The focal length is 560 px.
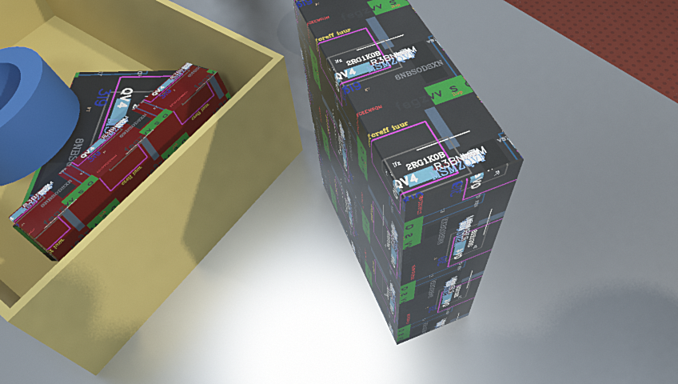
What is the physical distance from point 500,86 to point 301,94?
7.96 inches

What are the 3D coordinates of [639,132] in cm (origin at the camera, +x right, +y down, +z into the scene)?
(28.0, -5.6, 51.8)

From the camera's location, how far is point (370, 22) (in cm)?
31.9

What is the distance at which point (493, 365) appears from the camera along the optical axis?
412 millimetres

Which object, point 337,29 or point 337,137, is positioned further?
point 337,137

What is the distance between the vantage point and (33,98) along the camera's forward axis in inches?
17.06

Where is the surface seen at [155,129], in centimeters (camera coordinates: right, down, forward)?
(-14.1, -4.8, 42.7)

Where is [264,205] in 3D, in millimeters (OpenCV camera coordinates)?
(-68, 12, 502)

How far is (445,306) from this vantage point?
393 millimetres

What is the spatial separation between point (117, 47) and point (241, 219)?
27.2cm

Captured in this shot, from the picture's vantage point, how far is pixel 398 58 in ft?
0.991

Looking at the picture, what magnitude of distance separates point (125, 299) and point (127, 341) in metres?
0.048

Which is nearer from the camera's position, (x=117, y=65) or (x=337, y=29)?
(x=337, y=29)

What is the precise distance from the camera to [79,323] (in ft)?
1.253

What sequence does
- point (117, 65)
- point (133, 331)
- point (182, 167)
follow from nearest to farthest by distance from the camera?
point (182, 167) → point (133, 331) → point (117, 65)

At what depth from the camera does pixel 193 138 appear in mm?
394

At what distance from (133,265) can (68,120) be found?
6.03 inches

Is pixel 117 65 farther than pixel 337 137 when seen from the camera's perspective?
Yes

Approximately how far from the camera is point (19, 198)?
0.521 m

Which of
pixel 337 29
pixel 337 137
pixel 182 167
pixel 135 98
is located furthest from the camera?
pixel 135 98

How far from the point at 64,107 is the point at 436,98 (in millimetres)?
333

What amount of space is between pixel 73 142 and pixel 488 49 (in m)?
0.418

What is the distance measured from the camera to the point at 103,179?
1.333 ft
